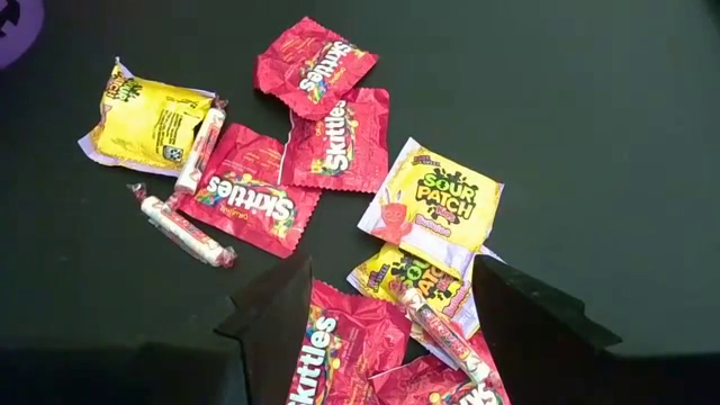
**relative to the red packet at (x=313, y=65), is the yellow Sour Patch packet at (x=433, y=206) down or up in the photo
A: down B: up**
A: down

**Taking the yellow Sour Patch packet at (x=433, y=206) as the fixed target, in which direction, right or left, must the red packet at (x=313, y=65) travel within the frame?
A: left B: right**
B: right

